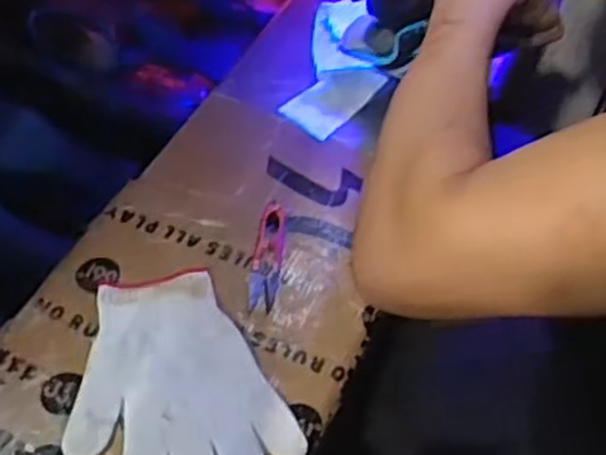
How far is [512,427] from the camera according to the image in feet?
2.525

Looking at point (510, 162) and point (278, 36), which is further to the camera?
point (278, 36)

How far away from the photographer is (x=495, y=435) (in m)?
0.784

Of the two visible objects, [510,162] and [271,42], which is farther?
[271,42]

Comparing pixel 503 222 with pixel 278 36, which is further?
pixel 278 36

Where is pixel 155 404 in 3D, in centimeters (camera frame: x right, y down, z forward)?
(-10.4, 12.6, 60.2)

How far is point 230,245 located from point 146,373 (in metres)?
0.132

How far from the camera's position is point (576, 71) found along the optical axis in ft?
4.127

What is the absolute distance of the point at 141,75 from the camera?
1.028 metres

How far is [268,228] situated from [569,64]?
29.31 inches

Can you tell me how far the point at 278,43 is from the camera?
2.827 feet

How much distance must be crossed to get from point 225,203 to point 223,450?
0.222m

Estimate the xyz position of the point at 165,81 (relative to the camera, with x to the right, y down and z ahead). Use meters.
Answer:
(-0.168, -0.179, 1.024)

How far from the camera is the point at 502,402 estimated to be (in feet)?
2.541

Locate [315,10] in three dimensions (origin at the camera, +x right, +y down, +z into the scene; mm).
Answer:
(13, -232, 881)

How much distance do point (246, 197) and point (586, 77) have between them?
754 millimetres

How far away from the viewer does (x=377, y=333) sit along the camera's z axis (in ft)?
2.789

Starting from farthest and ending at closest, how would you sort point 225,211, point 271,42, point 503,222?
1. point 271,42
2. point 225,211
3. point 503,222

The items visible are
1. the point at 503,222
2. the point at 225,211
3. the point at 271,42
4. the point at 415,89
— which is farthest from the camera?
the point at 271,42

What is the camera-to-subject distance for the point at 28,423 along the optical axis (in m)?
0.596

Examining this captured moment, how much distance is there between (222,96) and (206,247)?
0.179m

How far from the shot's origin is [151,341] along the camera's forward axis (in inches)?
24.70

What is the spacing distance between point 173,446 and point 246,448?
51 mm
